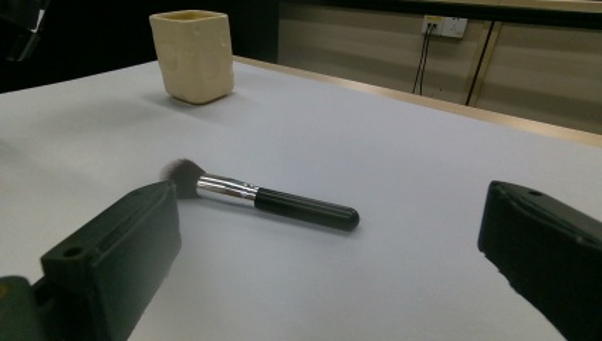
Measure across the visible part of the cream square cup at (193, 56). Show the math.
Actual size ≈ 9.6 cm
Edges: (158, 61), (230, 52)
Apparent size = √((230 − 158)² + (61 − 52)²) = 73 px
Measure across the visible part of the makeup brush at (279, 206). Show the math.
Actual size ≈ 15.9 cm
Edges: (162, 172), (352, 228)
Apparent size = √((352 − 162)² + (228 − 172)²) = 198 px
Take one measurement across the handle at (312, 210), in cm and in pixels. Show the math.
Actual size ≈ 7.9 cm
Edges: (256, 198), (359, 221)
Apparent size = √((359 − 256)² + (221 − 198)²) = 106 px
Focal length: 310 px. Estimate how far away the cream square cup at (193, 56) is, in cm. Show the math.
Distance from the camera = focal length × actual size / apparent size = 310 × 9.6 / 73 = 40.8 cm
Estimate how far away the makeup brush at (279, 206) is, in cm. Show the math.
Distance from the camera = focal length × actual size / apparent size = 310 × 15.9 / 198 = 24.9 cm
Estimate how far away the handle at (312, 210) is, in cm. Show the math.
Distance from the camera = focal length × actual size / apparent size = 310 × 7.9 / 106 = 23.1 cm
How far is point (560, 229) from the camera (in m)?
0.065
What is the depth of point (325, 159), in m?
0.313
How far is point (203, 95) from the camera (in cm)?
42.2
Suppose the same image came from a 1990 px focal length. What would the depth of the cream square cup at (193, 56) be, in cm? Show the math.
Distance from the camera = focal length × actual size / apparent size = 1990 × 9.6 / 73 = 261.7 cm
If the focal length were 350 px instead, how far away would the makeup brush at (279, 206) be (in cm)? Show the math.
Distance from the camera = focal length × actual size / apparent size = 350 × 15.9 / 198 = 28.1 cm
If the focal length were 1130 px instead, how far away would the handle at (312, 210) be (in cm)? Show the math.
Distance from the camera = focal length × actual size / apparent size = 1130 × 7.9 / 106 = 84.2 cm
